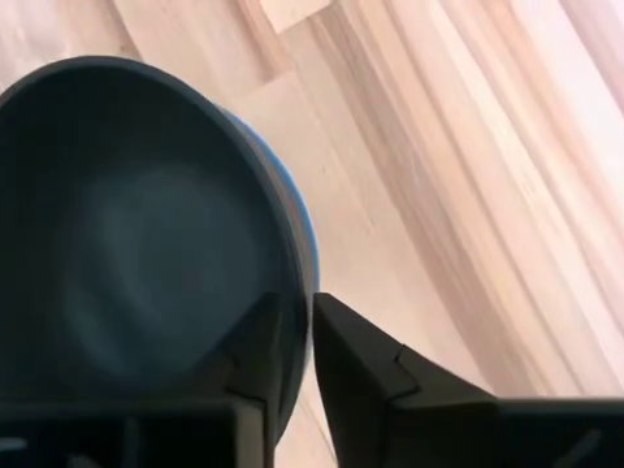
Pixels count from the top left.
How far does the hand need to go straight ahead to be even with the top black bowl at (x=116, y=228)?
The remaining forward travel before the fingers are even with the top black bowl at (x=116, y=228) is 0.073 metres.
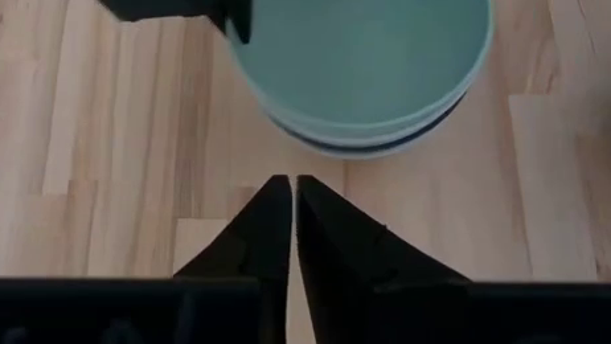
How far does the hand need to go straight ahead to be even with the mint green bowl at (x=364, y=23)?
The remaining forward travel before the fingers are even with the mint green bowl at (x=364, y=23) is 0.198 metres.
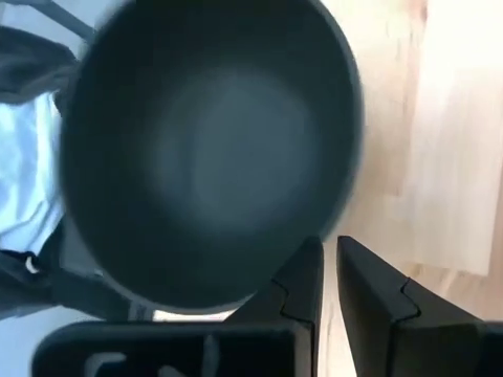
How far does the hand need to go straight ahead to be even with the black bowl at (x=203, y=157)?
The remaining forward travel before the fingers are even with the black bowl at (x=203, y=157) is 0.097 metres.
